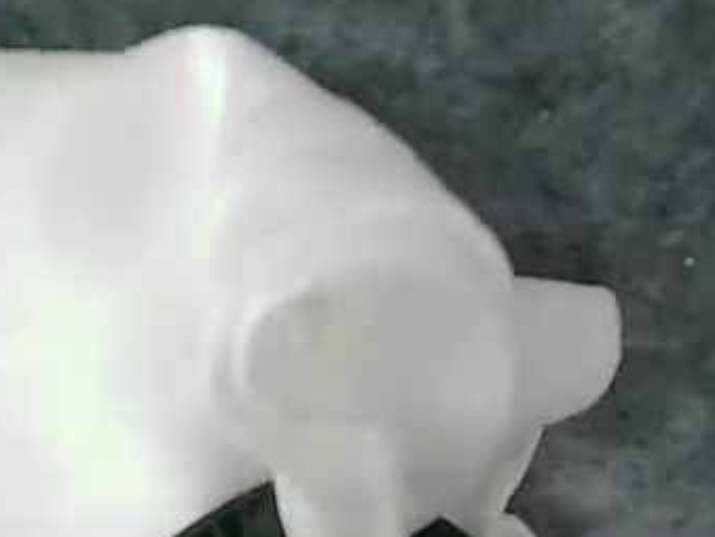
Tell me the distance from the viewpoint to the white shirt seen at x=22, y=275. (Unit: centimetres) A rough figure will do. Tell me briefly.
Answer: I'd estimate 11 centimetres.
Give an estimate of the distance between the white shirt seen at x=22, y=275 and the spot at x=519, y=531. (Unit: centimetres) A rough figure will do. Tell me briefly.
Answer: Roughly 7 centimetres.
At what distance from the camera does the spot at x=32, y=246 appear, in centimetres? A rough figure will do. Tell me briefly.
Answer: 11 centimetres.
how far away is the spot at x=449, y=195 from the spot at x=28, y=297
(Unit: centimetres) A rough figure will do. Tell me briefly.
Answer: Looks like 5 centimetres.
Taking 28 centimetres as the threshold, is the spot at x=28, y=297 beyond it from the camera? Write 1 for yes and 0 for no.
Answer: 0
